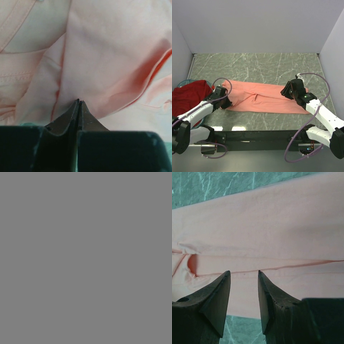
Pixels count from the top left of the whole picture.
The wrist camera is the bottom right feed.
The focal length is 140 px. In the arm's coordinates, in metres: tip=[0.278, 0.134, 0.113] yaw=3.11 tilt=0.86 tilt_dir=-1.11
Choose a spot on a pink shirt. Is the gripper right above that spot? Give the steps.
Pink shirt: pixel (274, 225)
Where the gripper would land: (275, 260)
Error right in the image: about -0.002 m
Error up in the image: about 0.057 m
Image right, in the arm's axes = (cos(yaw), sin(yaw)) = (cos(3.11), sin(3.11)) = (-1.000, 0.032)
Image up, in the arm's axes = (-sin(yaw), cos(yaw)) = (-0.032, -1.000)
Move = error right * image right + error up * image up = -0.002 * (-1.000, 0.032) + 0.057 * (-0.032, -1.000) = (0.000, -0.057) m
Target = tip + move = (0.278, 0.134) + (0.000, -0.057) = (0.278, 0.077) m
Distance to move = sqrt(0.000^2 + (-0.057)^2) = 0.057 m
Lined up (within 0.02 m)? 0.057 >= 0.02, so no
